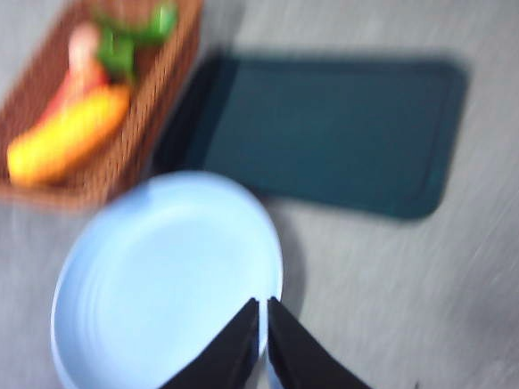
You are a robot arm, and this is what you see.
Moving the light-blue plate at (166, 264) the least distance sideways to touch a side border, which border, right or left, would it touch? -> left
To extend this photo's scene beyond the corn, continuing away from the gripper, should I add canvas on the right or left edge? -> left
